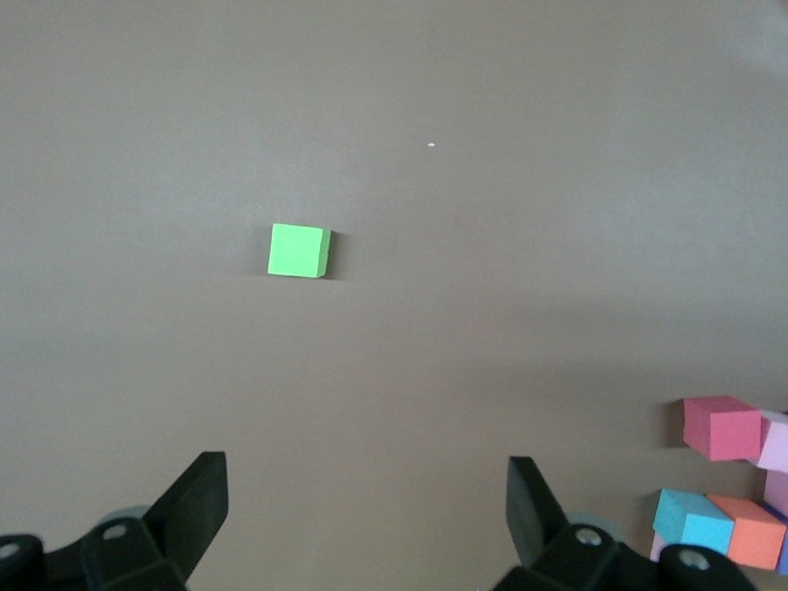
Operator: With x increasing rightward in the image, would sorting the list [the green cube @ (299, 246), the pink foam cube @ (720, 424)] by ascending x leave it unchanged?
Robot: yes
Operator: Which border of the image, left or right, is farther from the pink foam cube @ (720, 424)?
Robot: left
